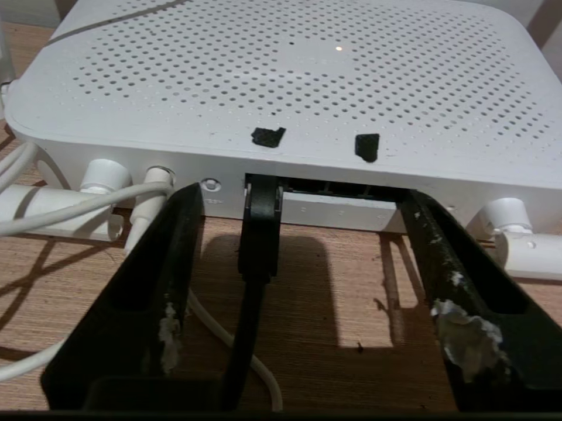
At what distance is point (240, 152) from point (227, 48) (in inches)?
2.01

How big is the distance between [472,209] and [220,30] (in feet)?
0.373

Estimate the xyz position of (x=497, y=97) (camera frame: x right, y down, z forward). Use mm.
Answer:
(78, -41, 139)

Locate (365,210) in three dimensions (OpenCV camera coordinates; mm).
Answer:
(29, 0, 131)

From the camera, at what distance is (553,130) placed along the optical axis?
13.3cm

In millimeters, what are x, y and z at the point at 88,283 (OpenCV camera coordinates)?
(-63, 24, 120)

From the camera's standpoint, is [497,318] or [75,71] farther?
[75,71]

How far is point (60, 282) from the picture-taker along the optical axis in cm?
11.9

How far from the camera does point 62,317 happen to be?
11.2 cm

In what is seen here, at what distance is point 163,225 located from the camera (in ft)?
0.320

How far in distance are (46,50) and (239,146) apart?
0.276 feet

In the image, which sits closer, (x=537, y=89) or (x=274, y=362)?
(x=274, y=362)

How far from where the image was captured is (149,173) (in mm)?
117

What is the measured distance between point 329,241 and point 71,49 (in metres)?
0.117

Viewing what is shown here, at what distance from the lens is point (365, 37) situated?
154 mm

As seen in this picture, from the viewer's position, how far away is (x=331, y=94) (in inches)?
5.15

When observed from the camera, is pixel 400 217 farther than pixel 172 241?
Yes

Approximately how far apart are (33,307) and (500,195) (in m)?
0.152

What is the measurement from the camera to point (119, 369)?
6.2 cm

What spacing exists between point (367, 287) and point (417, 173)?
0.138 ft

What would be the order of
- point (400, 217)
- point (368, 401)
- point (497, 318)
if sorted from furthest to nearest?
point (400, 217) > point (368, 401) > point (497, 318)

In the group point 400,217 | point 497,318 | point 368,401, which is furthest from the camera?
point 400,217

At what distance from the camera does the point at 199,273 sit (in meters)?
0.127
